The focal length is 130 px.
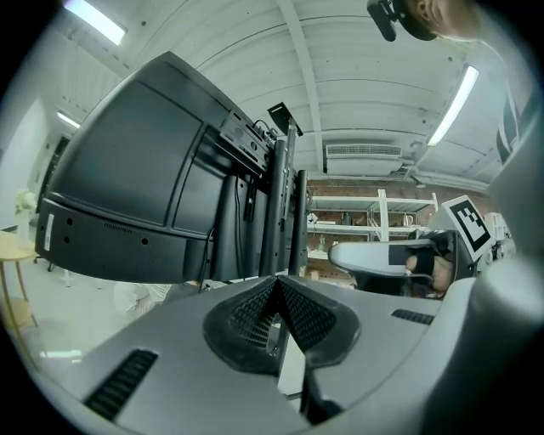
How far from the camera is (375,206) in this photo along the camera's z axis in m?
1.896

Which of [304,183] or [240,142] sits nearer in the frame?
[240,142]

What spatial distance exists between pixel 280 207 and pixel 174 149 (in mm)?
312

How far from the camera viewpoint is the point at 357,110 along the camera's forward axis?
4.179 ft

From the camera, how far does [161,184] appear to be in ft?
0.716

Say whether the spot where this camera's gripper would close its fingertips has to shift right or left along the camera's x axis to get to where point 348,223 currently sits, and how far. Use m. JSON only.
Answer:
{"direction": "right", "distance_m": 1.103}

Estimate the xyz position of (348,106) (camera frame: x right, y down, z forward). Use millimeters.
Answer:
(993, -1417, 1255)

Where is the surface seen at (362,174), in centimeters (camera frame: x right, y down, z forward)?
(189.2, -82.9, 235.9)

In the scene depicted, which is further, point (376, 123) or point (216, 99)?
point (376, 123)

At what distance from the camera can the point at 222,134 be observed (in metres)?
0.268

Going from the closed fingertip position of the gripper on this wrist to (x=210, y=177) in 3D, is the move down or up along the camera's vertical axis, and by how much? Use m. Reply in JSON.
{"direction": "up", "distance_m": 0.149}

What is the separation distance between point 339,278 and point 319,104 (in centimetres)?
285.8

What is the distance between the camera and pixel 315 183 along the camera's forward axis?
9.505 ft

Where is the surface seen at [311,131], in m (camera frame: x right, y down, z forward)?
(0.588, -1.289, 1.765)

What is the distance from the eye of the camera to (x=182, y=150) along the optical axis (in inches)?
10.11

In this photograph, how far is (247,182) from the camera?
39.5 centimetres

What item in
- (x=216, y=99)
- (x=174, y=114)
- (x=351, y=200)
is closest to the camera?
(x=174, y=114)

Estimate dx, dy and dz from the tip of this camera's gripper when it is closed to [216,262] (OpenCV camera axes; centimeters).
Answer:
(-14.9, 6.9, 17.7)

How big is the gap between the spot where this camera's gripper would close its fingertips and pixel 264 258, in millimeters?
228

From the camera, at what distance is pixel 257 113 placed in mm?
1579

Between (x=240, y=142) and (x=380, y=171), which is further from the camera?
(x=380, y=171)

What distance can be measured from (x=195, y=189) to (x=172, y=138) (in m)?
0.139

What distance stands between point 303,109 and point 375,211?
217.9 cm

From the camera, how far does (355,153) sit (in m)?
1.846

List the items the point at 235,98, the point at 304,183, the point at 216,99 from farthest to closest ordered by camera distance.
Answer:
the point at 235,98
the point at 304,183
the point at 216,99

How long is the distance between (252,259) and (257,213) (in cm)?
14.6

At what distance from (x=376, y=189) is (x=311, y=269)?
2150 mm
